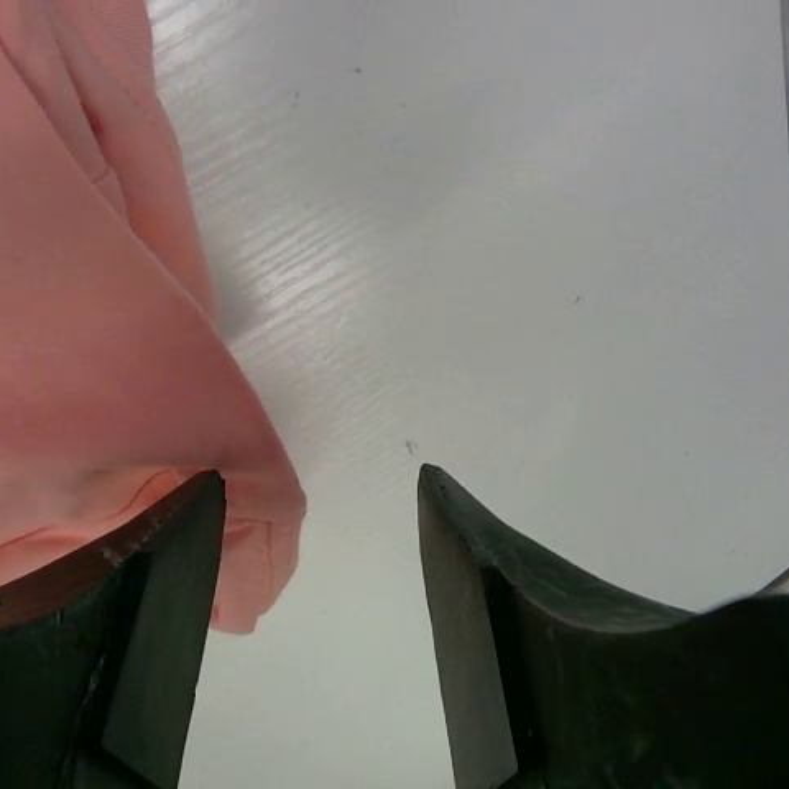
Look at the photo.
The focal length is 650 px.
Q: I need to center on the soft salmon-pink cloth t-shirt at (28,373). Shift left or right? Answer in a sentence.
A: The soft salmon-pink cloth t-shirt at (28,373) is positioned to the gripper's left.
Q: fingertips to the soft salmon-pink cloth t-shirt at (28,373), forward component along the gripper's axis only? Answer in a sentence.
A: For the fingertips to be even with the soft salmon-pink cloth t-shirt at (28,373), the arm must advance 2.7 cm.
